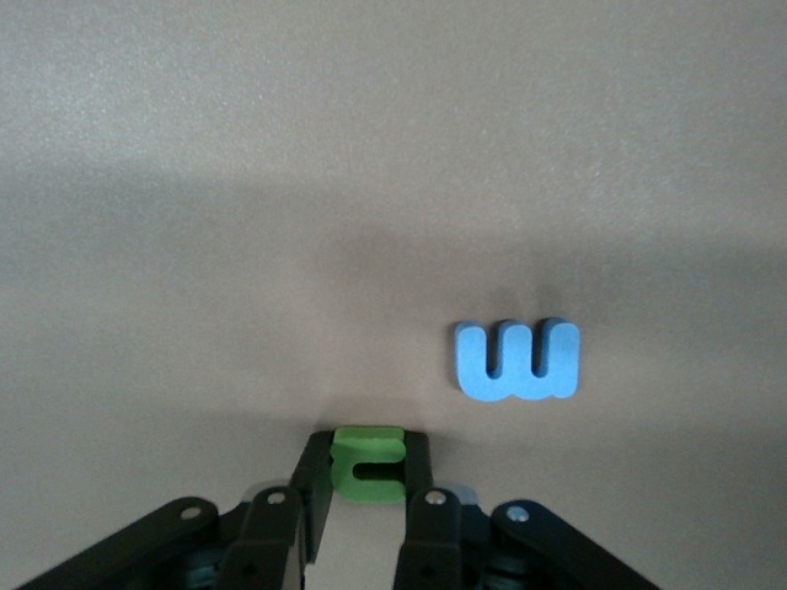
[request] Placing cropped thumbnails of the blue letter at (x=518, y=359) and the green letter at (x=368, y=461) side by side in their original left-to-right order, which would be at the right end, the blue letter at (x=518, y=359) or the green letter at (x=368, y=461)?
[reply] The blue letter
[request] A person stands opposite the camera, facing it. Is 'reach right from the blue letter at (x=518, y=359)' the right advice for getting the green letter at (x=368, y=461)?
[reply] Yes
